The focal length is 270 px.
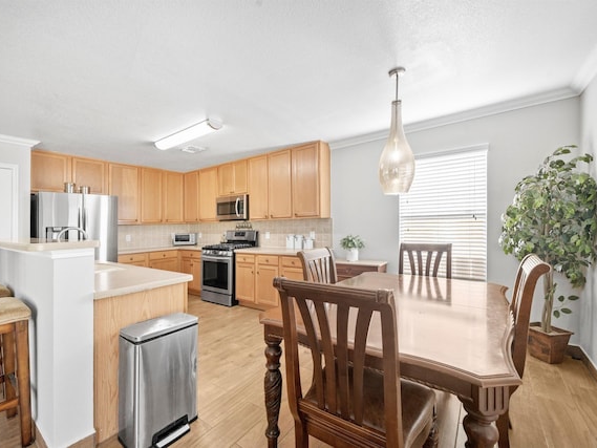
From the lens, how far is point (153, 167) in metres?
5.09

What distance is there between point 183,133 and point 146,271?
6.08 ft

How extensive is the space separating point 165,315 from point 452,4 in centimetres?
246

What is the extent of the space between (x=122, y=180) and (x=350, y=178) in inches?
153

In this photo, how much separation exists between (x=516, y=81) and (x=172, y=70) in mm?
2790

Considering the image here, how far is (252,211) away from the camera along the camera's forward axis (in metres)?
4.55

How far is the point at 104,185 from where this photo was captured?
175 inches

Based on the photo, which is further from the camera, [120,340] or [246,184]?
[246,184]

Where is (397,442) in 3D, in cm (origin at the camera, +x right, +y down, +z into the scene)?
(33, 73, 93)

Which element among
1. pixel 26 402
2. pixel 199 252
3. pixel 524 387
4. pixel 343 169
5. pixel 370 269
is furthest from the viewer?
pixel 199 252

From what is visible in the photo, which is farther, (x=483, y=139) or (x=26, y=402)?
(x=483, y=139)

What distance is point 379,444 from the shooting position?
0.99 metres

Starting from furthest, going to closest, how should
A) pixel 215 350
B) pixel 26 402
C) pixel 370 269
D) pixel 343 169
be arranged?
pixel 343 169 → pixel 370 269 → pixel 215 350 → pixel 26 402

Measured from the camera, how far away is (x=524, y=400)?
6.59ft

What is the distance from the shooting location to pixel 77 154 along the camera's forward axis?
4.07m

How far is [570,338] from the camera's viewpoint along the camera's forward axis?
8.64ft

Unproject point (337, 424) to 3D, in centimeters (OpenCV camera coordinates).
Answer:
(15, 77, 107)

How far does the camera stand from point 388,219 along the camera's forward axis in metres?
3.62

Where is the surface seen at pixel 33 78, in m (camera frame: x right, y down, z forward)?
(-2.04, -1.12, 2.02)

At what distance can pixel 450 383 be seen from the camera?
3.23 feet

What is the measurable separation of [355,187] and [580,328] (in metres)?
2.61

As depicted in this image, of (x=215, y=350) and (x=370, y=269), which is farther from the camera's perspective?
(x=370, y=269)

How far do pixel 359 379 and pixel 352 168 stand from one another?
3.26 m
